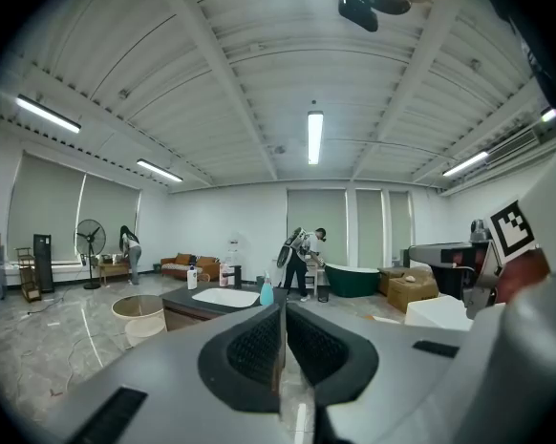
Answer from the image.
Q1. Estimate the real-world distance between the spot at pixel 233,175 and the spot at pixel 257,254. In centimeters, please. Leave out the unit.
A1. 221.7

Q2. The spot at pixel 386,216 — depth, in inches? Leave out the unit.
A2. 125.8

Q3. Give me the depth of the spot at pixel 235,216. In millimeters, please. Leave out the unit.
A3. 3845

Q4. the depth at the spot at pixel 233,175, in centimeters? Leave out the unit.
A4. 373.8

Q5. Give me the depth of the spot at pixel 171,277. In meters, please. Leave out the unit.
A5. 3.415

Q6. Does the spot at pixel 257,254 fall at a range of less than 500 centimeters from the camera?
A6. Yes.

